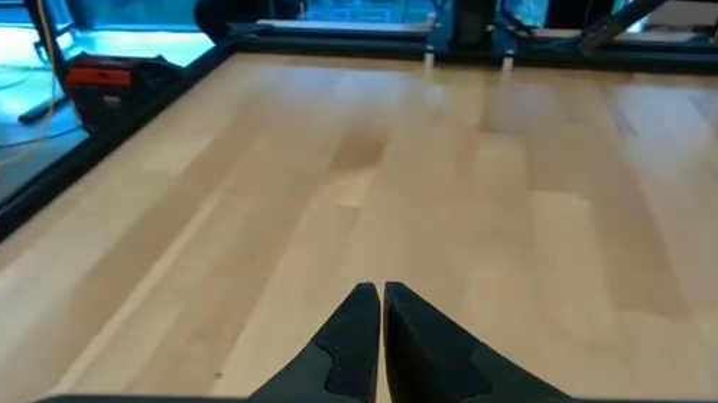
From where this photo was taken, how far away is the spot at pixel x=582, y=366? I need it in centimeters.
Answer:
29 cm
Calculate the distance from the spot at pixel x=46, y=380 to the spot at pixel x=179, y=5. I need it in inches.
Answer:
137 in
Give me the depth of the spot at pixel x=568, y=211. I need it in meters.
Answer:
0.41 m
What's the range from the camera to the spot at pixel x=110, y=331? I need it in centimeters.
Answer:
31 cm
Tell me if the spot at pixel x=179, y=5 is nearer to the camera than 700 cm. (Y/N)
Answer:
Y
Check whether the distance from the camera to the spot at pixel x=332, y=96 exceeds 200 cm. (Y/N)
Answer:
N
